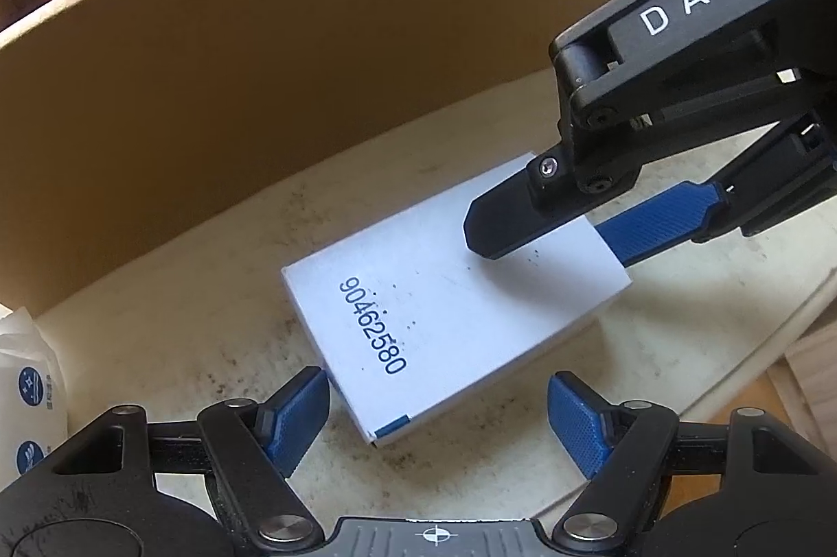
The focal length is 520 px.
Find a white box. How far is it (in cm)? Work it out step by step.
Position in the image: (412, 320)
Edges: (413, 206), (502, 369)
Apparent size = √((502 - 413)² + (369 - 206)²) = 186 px
True size ≈ 5.2 cm
Depth = focal length · true size / apparent size = 520 · 5.2 / 186 = 14.5 cm
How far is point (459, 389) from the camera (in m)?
0.125
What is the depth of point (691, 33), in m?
0.078
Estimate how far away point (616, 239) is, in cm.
16.5
